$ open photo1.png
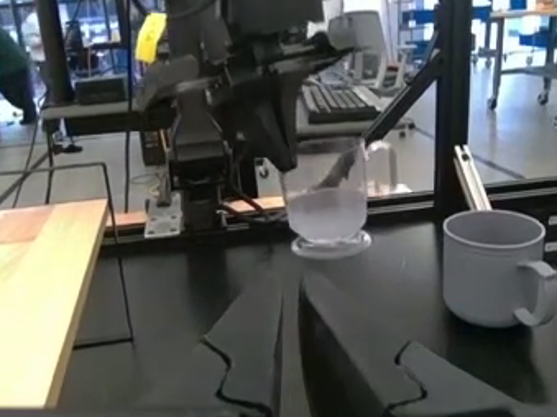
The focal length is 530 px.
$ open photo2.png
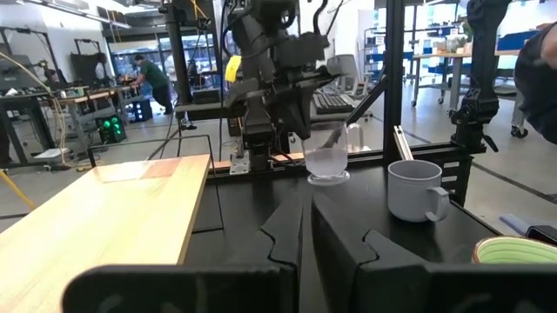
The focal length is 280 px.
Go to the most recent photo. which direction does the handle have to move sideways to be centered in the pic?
left

